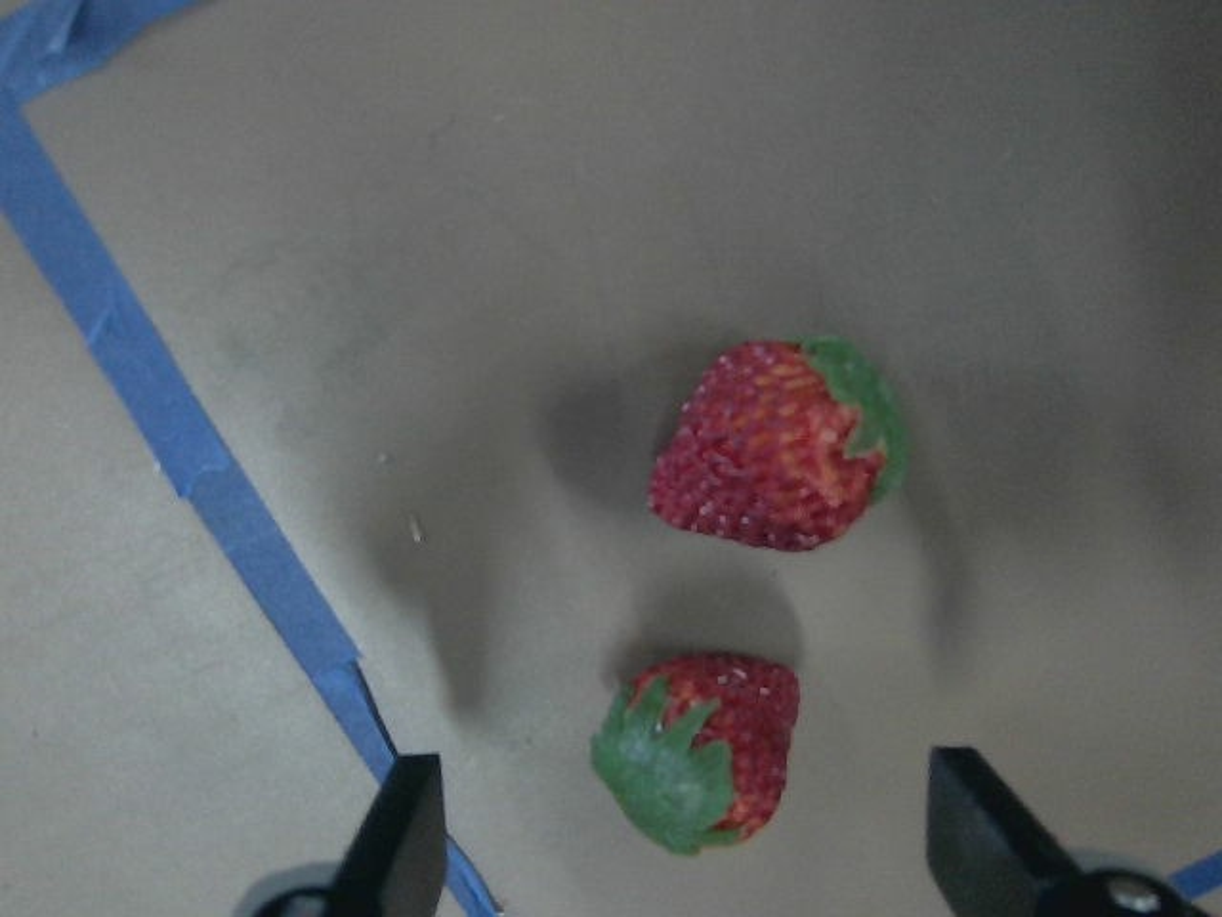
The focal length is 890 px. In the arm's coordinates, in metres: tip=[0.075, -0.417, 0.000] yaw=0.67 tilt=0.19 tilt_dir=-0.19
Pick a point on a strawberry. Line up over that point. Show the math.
Strawberry: at (791, 440)
Going straight down, the gripper lands at: (681, 780)
Offset right in the picture: about 0.011 m
Offset up in the picture: about 0.068 m
Picture right, in the arm's axes = (cos(yaw), sin(yaw)) = (cos(0.67), sin(0.67)) = (0.784, 0.621)
Picture up, in the arm's axes = (-sin(yaw), cos(yaw)) = (-0.621, 0.784)
Move = offset right * picture right + offset up * picture up = 0.011 * (0.784, 0.621) + 0.068 * (-0.621, 0.784) = (-0.034, 0.060) m
New position = tip + move = (0.075, -0.417) + (-0.034, 0.060) = (0.041, -0.357) m
Distance to move = sqrt((-0.034)^2 + 0.060^2) = 0.069 m
Lined up before the move (within 0.02 m)? 0.069 >= 0.02, so no
